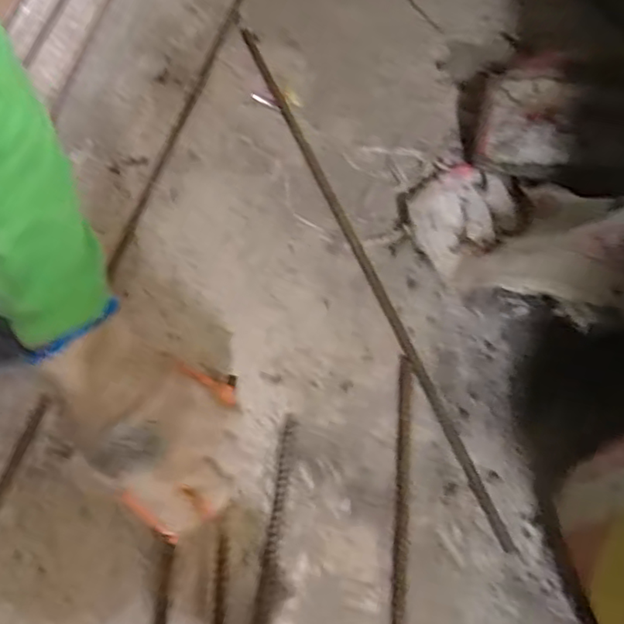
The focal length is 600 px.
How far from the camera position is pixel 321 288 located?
0.612 meters

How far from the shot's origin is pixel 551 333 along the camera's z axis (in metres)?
0.585

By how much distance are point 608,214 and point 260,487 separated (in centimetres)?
40.1

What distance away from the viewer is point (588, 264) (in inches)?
21.10

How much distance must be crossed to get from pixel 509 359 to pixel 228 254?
0.992ft

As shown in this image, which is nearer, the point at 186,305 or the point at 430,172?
the point at 186,305

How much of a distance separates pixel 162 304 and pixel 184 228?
94 millimetres

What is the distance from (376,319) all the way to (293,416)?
130 millimetres

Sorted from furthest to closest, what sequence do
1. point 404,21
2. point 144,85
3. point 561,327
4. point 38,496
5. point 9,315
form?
point 404,21
point 144,85
point 561,327
point 38,496
point 9,315

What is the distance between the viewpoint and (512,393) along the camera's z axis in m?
0.574

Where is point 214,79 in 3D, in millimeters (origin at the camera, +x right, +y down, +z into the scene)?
(-118, -283, 735)

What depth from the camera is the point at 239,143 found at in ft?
2.284

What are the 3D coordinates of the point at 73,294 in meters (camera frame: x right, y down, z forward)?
(-0.150, -0.011, 0.380)

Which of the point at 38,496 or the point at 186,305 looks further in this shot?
the point at 186,305

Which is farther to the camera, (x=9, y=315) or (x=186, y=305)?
(x=186, y=305)

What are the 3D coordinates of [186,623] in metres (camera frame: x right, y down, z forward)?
(-0.097, 0.239, 0.463)

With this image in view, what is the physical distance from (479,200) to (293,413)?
1.054 feet

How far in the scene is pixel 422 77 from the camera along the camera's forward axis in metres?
0.763

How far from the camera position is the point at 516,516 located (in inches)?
20.39

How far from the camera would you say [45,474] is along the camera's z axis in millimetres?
511

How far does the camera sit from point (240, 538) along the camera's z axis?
0.502 metres

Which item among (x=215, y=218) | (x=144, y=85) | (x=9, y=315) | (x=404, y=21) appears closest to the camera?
(x=9, y=315)

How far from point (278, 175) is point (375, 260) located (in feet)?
0.514
